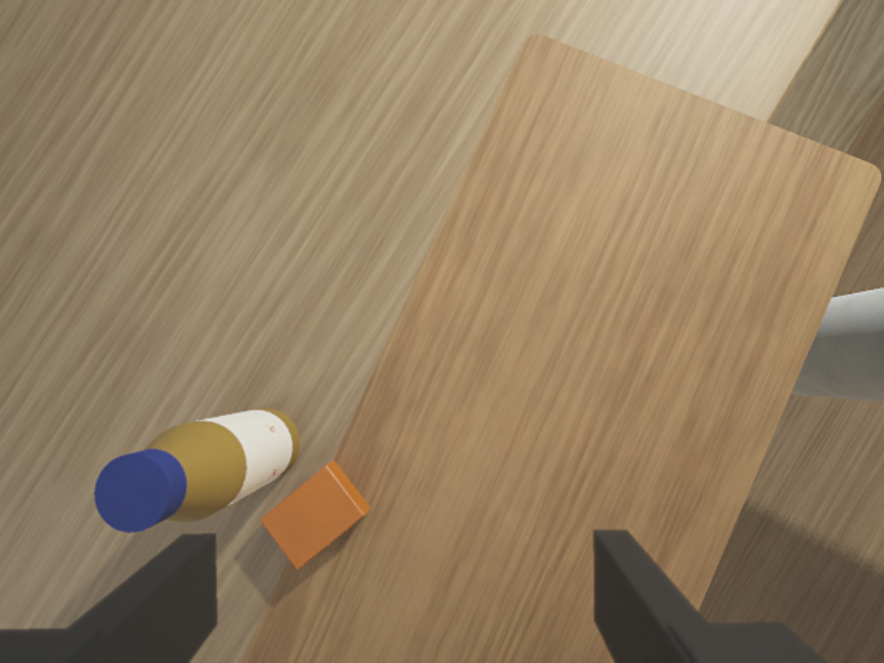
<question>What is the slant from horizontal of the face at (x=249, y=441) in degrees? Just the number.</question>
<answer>90</answer>
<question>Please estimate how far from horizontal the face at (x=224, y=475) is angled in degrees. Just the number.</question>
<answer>70</answer>
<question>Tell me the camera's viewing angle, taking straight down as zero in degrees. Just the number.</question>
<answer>5</answer>
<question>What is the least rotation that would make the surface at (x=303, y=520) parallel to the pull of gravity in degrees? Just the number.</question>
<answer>90</answer>
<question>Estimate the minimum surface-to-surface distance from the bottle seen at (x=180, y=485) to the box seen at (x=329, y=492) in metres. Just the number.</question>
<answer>0.013</answer>
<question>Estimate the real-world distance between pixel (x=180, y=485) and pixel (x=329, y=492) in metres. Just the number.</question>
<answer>0.113</answer>
